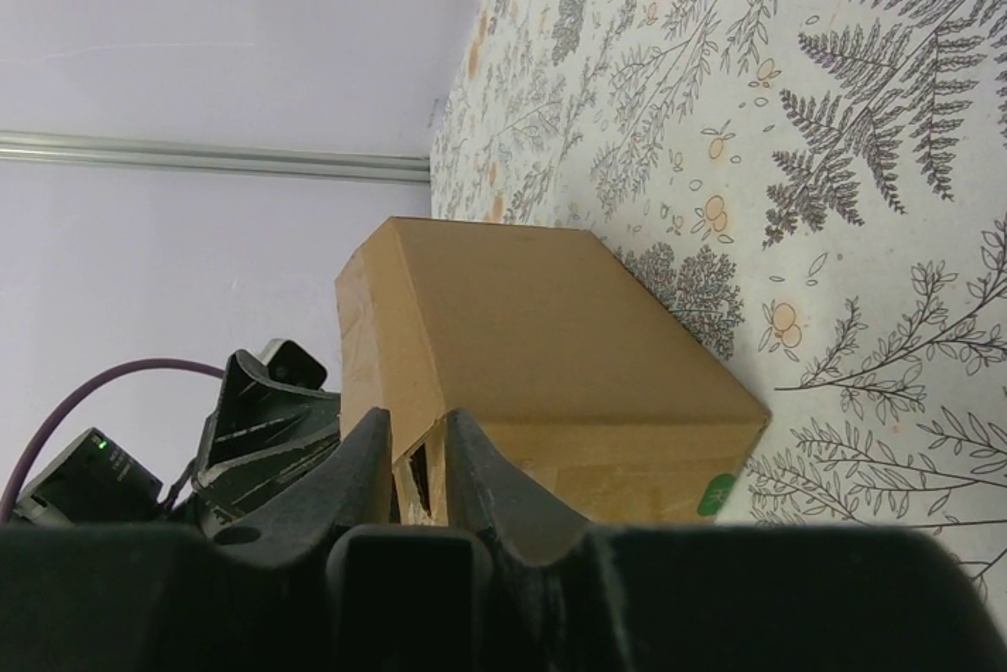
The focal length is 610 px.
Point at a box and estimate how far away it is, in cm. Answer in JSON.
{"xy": [501, 321], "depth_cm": 24.6}
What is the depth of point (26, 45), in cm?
69.1
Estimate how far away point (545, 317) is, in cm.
25.4
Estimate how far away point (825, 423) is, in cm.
19.2
